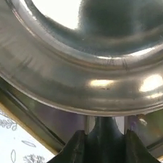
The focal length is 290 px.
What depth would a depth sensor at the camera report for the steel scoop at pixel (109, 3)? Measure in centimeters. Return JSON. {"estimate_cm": 11.5}
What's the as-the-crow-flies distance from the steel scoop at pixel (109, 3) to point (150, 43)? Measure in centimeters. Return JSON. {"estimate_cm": 2.3}
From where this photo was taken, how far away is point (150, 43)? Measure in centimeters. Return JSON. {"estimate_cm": 11.8}
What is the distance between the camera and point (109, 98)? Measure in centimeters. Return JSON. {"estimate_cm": 11.5}
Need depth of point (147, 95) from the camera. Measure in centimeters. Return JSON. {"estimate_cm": 11.5}
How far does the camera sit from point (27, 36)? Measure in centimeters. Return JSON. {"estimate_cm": 11.5}
